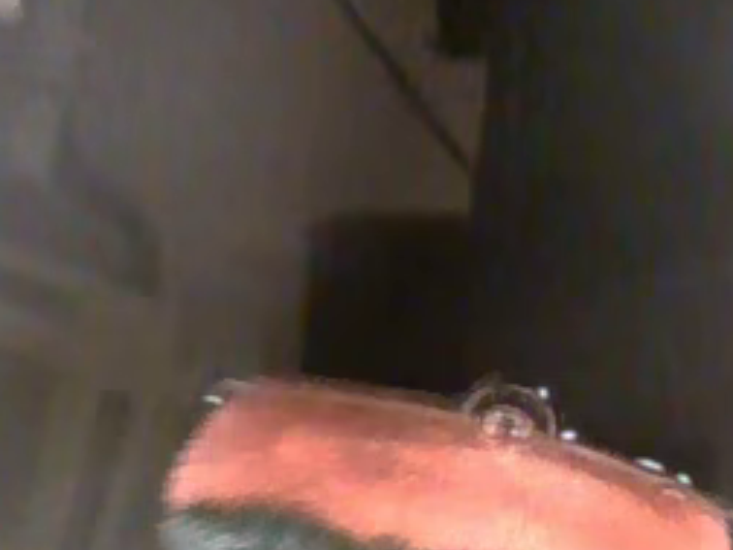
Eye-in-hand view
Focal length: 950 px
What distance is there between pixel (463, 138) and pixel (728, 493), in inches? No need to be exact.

Just about 2 inches.

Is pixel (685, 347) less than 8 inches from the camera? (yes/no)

Yes

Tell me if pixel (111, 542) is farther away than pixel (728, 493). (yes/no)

Yes

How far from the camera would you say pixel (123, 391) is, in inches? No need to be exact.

Maybe 4 inches.

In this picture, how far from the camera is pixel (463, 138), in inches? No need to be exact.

4 inches from the camera.

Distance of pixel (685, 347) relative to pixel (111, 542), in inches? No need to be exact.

Estimated: 3 inches.

